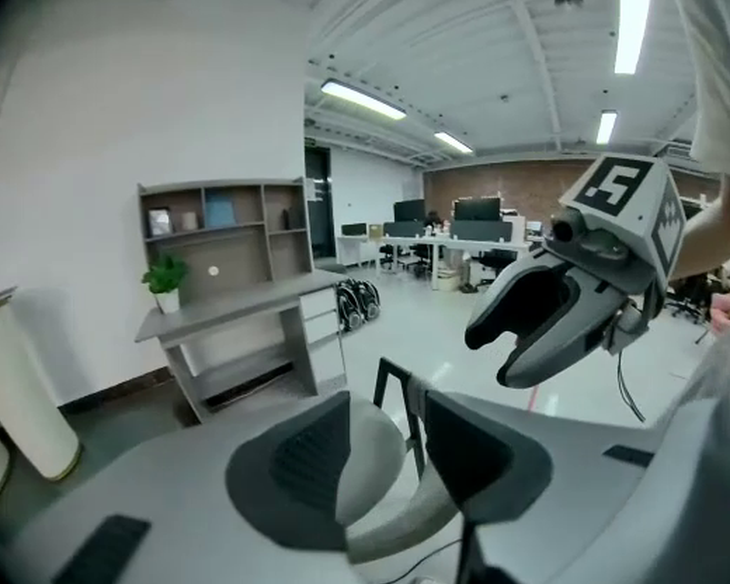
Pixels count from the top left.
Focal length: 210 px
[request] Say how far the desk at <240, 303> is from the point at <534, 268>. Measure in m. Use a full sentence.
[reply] A string stretched from the desk at <240, 303> to the point at <534, 268> would measure 0.97 metres.
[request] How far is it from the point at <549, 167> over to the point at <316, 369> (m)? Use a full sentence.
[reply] In the real scene, the point at <549, 167> and the point at <316, 369> are separated by 5.12 metres, point to point.
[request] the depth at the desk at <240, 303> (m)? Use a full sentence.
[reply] Measured from the camera, the desk at <240, 303> is 0.85 metres away.
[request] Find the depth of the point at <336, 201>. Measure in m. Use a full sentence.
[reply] From the lens, the point at <336, 201> is about 3.93 metres away.
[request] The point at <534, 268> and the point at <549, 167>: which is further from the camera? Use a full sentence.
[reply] Comparing the point at <534, 268> with the point at <549, 167>, the object at greater depth is the point at <549, 167>.
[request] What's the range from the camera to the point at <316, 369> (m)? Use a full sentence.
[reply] As far as I can tell, the point at <316, 369> is 1.15 metres from the camera.
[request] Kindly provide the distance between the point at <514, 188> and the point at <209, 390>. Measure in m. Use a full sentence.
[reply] A string stretched from the point at <514, 188> to the point at <209, 390> would measure 5.42 metres.
